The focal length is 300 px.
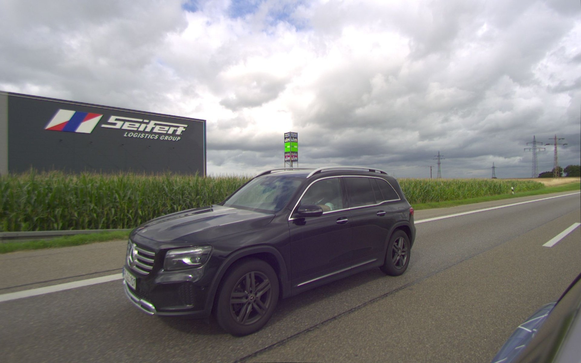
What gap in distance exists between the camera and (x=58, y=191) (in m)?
10.9

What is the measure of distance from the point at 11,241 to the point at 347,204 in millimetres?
8085

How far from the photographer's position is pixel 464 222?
1056 centimetres

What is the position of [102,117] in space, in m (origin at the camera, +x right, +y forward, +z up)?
(-30.57, 49.73, 9.57)

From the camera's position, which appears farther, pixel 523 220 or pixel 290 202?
pixel 523 220

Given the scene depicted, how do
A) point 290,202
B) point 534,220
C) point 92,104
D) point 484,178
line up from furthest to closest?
point 92,104
point 484,178
point 534,220
point 290,202

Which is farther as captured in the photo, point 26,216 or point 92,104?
point 92,104

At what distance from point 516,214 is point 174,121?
55.9 meters

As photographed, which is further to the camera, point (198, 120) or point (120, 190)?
point (198, 120)

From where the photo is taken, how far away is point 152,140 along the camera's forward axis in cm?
5501

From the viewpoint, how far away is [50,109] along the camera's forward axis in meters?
45.3

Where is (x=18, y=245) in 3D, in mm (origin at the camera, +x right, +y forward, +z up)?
(-6246, 6983, -1512)

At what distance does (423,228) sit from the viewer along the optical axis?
361 inches

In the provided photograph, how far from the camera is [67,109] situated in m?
46.7

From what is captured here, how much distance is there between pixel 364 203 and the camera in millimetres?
4402

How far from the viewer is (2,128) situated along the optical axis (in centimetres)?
4171

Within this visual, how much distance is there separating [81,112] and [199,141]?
20.2m

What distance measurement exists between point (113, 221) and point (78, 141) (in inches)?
1810

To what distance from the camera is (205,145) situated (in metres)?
61.9

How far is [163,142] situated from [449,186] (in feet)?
157

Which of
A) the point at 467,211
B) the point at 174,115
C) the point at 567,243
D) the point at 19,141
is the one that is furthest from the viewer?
the point at 174,115

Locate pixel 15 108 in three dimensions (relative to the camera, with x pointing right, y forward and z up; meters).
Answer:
(-38.48, 42.69, 9.58)

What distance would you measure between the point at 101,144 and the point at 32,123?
9.06 m
